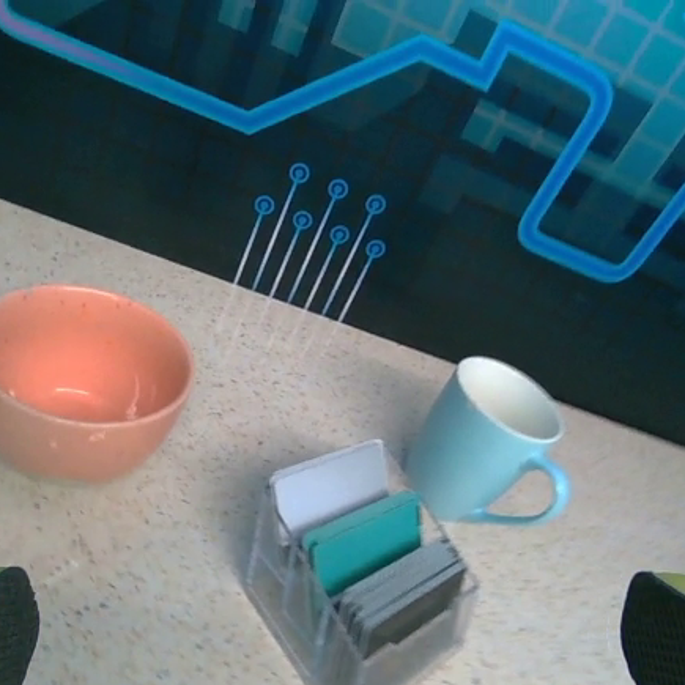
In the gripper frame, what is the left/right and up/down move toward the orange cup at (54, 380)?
17.2 cm to the left, 10.2 cm down
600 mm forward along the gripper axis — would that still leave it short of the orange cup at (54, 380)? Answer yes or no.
no
